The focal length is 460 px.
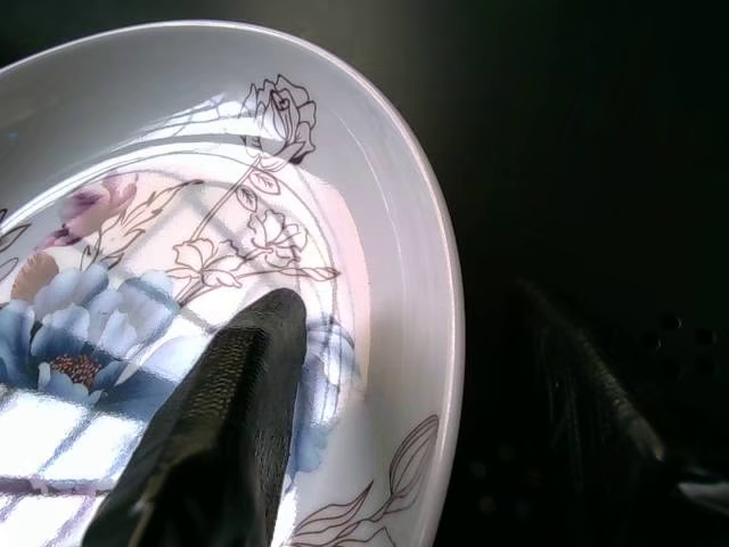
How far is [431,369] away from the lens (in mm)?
84

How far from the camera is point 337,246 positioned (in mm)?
129

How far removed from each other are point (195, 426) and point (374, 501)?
0.043 meters

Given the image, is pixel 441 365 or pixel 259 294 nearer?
pixel 441 365

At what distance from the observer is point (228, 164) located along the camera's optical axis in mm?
153

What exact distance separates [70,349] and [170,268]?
0.035m

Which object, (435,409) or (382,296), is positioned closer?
(435,409)

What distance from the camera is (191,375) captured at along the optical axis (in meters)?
0.070

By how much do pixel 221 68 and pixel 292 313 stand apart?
0.302 ft

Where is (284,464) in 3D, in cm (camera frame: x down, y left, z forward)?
(3.5, 1.5, 8.3)

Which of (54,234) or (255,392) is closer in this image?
(255,392)

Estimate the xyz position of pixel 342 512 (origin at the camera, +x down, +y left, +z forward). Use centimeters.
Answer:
(4.9, 0.5, 9.2)

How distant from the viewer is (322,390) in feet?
0.365

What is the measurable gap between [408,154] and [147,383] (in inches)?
3.51

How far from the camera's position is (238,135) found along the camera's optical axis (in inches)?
6.01

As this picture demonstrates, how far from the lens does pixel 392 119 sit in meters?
0.104

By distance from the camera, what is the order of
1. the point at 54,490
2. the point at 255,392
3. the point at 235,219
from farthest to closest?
1. the point at 235,219
2. the point at 54,490
3. the point at 255,392

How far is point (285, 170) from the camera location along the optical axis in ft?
0.474

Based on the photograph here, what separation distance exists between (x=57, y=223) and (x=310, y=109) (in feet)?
0.323

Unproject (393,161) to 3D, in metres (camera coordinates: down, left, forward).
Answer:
(-0.025, -0.007, 0.107)

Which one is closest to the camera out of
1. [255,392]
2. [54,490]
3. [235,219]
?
[255,392]

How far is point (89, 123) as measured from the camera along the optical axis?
0.159m
